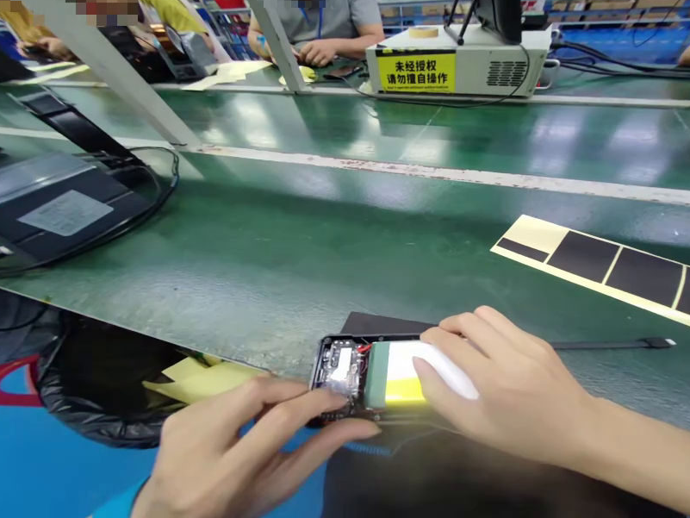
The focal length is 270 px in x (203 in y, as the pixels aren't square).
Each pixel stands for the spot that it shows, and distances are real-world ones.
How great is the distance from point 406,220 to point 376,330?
0.200 metres

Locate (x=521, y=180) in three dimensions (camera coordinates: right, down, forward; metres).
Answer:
(0.281, -0.168, 0.372)

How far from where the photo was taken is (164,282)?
40.7 cm

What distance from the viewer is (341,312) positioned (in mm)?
300

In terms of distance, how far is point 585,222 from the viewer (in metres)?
0.297

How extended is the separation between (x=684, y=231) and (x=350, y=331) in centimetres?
44.4

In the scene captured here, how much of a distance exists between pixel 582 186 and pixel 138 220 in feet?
2.332

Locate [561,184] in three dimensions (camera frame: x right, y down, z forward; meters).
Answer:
(0.331, -0.152, 0.343)

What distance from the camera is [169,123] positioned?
0.619 meters

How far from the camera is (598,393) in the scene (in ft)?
0.612

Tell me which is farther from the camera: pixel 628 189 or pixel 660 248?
pixel 628 189

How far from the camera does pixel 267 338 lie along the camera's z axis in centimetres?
30.5

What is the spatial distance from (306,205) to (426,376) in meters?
0.361

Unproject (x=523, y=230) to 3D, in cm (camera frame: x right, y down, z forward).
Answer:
(23.3, -5.0, 30.7)

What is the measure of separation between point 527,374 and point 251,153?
678mm

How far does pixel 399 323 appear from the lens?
0.275 metres

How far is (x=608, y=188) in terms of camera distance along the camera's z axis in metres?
0.320

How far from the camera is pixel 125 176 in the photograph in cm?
56.6

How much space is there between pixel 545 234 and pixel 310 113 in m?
0.970
